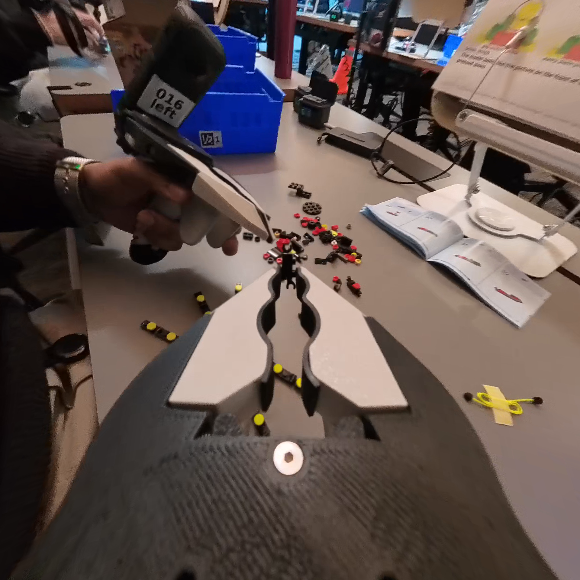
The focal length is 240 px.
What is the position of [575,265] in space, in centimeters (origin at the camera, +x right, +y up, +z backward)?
(44.1, 3.8, -37.6)

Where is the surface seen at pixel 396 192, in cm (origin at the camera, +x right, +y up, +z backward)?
(20.5, 18.9, -47.0)

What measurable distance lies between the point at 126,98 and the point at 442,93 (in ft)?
1.34

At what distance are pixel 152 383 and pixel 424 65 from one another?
83.23 inches

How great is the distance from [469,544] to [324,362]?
4.5 cm

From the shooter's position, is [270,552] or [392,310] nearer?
[270,552]

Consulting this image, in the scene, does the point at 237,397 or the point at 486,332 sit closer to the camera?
the point at 237,397

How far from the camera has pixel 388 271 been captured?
1.079 feet

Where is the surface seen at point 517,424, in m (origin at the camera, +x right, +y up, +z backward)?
(0.205, -0.121, -0.219)

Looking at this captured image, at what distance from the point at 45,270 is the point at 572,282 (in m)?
1.74

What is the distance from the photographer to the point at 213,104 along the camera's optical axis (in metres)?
0.42

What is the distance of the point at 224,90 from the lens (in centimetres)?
57.3

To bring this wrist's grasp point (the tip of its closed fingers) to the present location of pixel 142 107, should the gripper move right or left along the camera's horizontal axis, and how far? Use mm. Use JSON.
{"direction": "left", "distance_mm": 127}

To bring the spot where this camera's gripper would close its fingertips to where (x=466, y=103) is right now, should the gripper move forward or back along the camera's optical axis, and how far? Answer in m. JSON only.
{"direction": "forward", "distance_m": 0.175}

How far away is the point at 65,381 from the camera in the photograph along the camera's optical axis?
0.699ft

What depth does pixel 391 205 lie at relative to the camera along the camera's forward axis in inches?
16.78

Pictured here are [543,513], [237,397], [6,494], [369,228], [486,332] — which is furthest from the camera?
[369,228]

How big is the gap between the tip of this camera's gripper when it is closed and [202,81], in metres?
0.19

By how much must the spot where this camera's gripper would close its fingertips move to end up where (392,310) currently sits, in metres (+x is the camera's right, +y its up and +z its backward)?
(0.121, -0.039, -0.136)

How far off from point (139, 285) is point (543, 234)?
59.5 centimetres

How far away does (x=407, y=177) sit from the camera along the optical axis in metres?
0.52

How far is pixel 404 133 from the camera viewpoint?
2154 millimetres

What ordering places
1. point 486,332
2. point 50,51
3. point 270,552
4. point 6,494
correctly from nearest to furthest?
point 270,552, point 6,494, point 486,332, point 50,51

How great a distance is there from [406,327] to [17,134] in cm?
44.5

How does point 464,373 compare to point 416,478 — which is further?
point 464,373

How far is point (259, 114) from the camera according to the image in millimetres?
454

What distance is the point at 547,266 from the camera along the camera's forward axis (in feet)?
1.19
